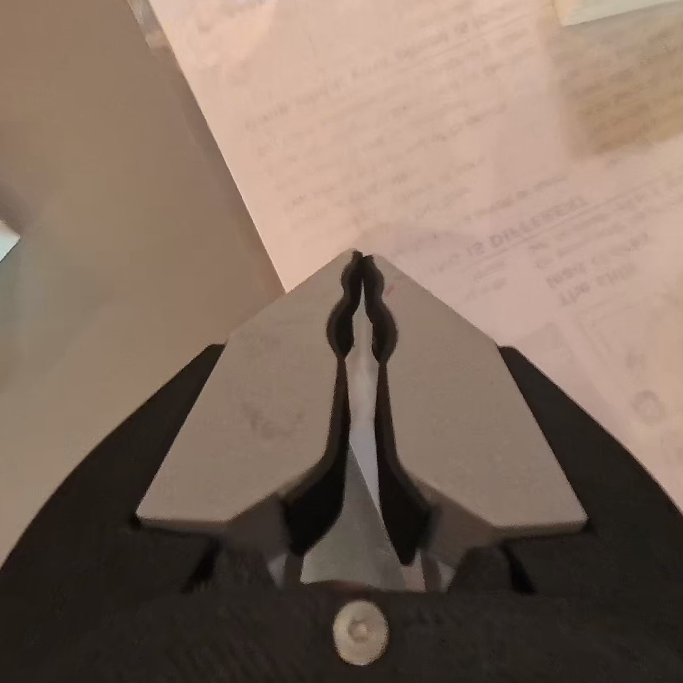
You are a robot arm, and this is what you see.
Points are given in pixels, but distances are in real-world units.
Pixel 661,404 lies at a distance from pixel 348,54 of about 0.152 metres.
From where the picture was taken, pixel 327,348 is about 0.095 metres away.
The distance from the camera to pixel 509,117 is 0.145 metres.
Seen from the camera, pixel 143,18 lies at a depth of 0.148 metres.
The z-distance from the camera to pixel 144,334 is 0.157 metres.
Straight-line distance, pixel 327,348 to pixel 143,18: 0.134 metres.
